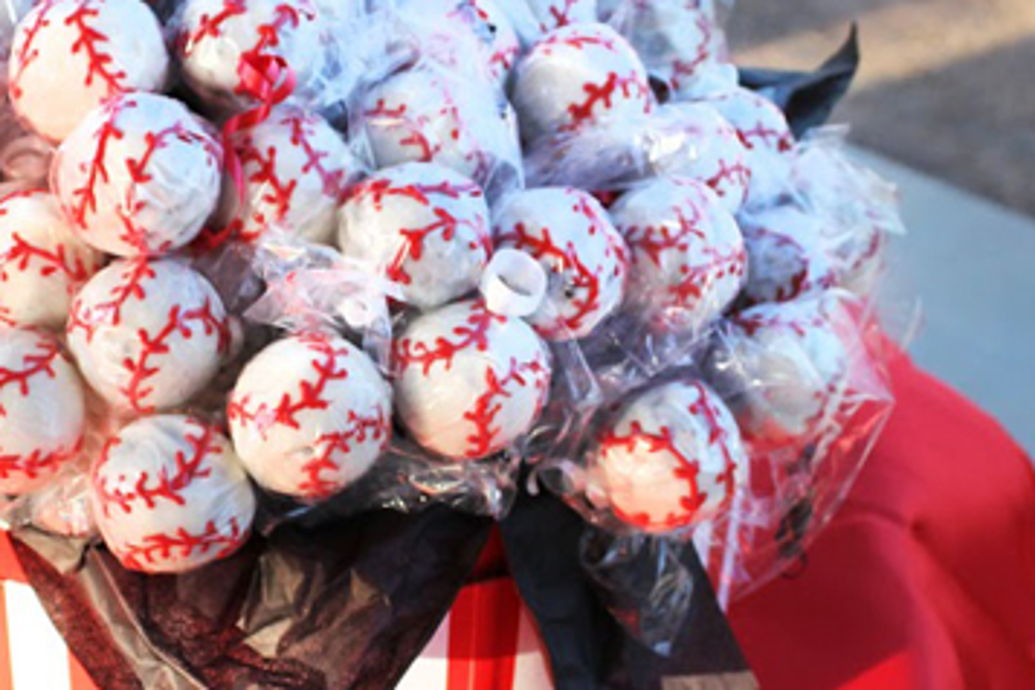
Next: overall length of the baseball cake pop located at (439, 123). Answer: around 4.2 centimetres
